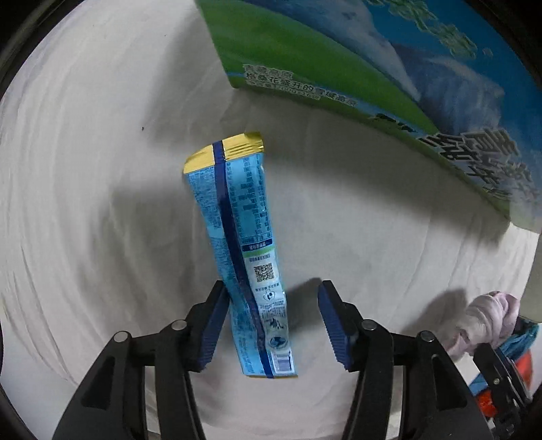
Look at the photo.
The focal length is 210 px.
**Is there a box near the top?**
Yes, at the top right.

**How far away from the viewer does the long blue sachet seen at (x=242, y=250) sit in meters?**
0.097

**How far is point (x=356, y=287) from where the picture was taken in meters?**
0.108

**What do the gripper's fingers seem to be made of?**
Black plastic or rubber

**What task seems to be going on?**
The gripper seems to be about to pick up a slim packet from the pale surface.

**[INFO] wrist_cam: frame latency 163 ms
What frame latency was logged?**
The logged frame latency was 163 ms.

